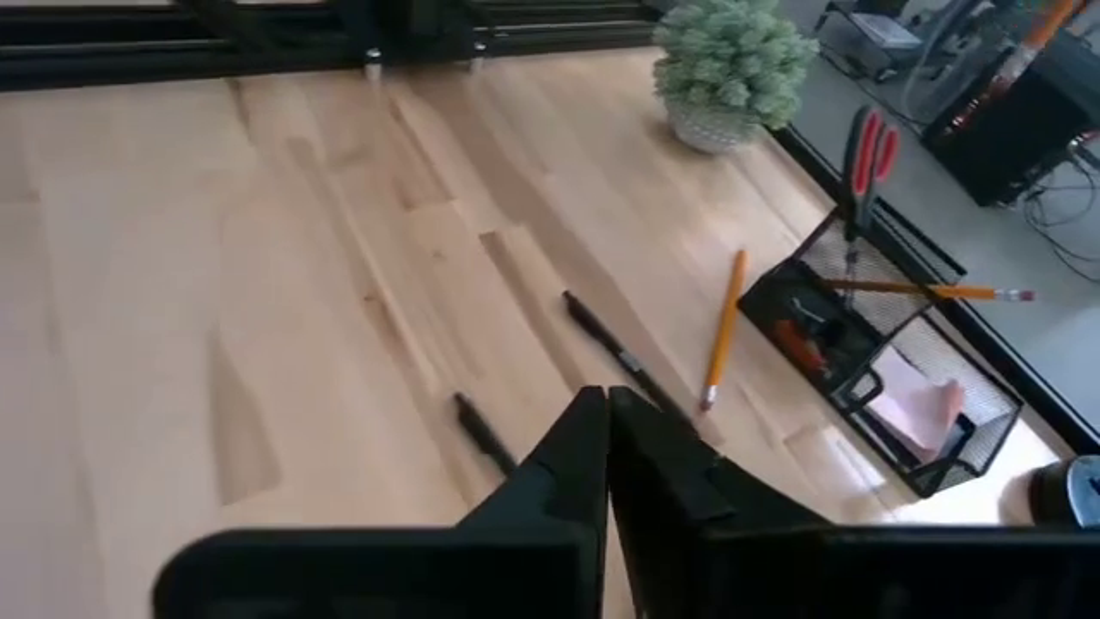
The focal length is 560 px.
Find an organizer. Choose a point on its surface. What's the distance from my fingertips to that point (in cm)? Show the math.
Where the fingertips would meet: pixel (615, 406), depth ~ 10.9 cm
Organizer: pixel (853, 324), depth ~ 45.0 cm
Forward = object depth - fingertip depth = 45.0 - 10.9 = 34.1 cm
Right of the fingertips ~ 22.6 cm
Down from the fingertips ~ -0.8 cm
Total distance = sqrt(forward**2 + right**2 + down**2) = sqrt(34.1**2 + 22.6**2 + (-0.8)**2) = 40.9 cm
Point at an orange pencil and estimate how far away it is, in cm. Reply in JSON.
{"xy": [724, 341], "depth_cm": 44.6}
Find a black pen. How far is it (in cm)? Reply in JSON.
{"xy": [578, 310], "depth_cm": 42.0}
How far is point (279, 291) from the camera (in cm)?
36.2
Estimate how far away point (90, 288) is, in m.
0.327
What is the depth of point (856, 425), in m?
0.436
